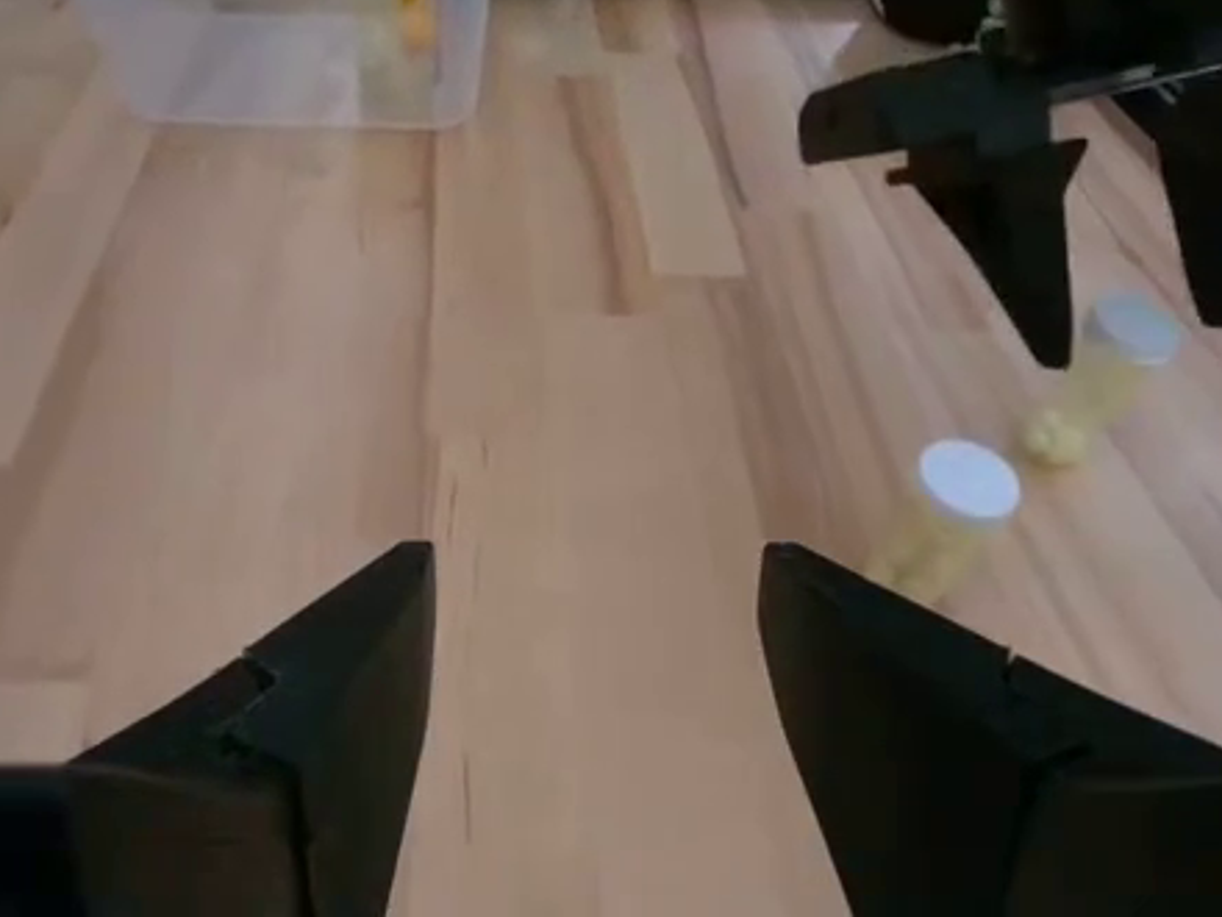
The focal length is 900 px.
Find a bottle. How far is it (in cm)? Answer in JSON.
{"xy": [1131, 337], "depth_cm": 28.0}
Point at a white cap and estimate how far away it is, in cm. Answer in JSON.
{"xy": [970, 487], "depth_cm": 23.4}
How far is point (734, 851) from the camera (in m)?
0.228
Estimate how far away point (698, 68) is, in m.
0.514
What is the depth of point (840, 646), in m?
0.085
